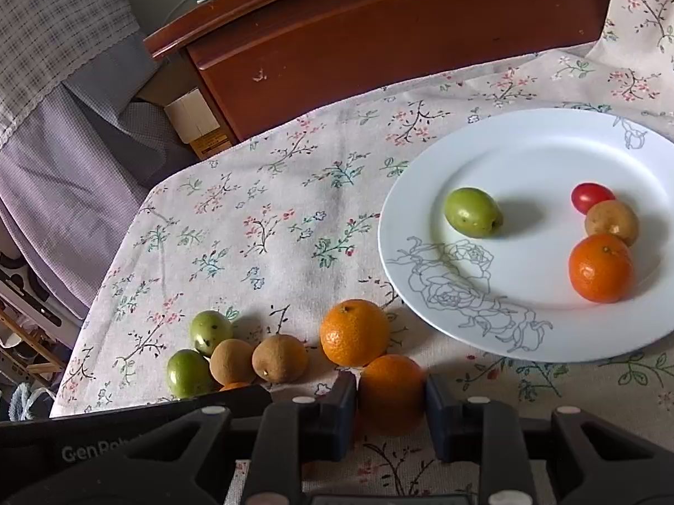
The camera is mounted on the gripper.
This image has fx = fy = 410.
- measured distance the orange mandarin at x=600, y=268 to the plate at x=555, y=162 (inches): 4.5
- farther from camera (the plate vs the orange mandarin): plate
- farther from camera (the green fruit at x=472, y=212 vs the brown fruit at x=613, y=223): green fruit
- estimated width of the green fruit at x=472, y=212 (inches): 1.4
